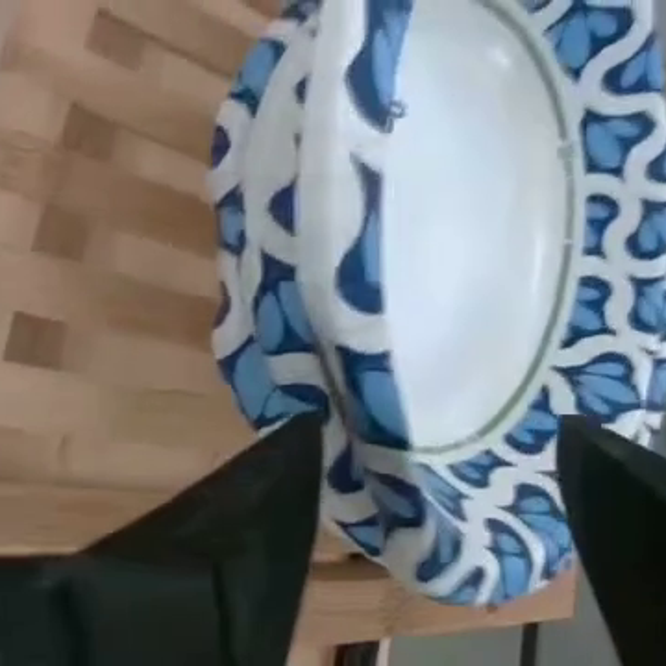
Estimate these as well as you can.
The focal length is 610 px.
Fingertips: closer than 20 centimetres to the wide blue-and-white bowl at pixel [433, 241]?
yep
